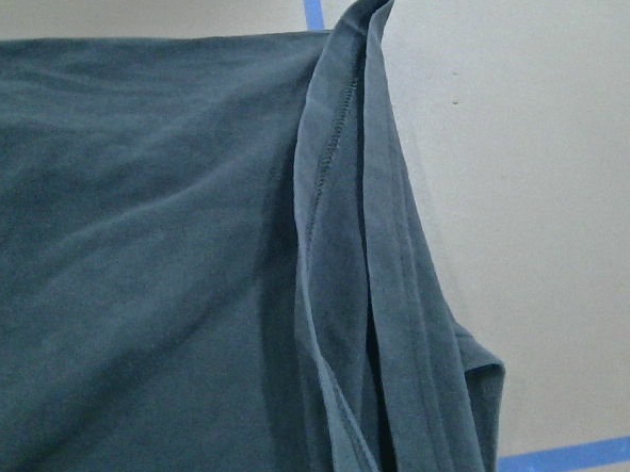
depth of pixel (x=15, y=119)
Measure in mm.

around 212 millimeters

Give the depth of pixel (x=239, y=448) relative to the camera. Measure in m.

around 0.183 meters

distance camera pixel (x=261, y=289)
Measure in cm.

around 20.7 centimeters

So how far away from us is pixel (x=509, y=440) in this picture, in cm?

around 20.9 centimeters

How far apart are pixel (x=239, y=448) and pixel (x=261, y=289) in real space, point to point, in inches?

around 2.4 inches

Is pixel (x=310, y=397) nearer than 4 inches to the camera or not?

no

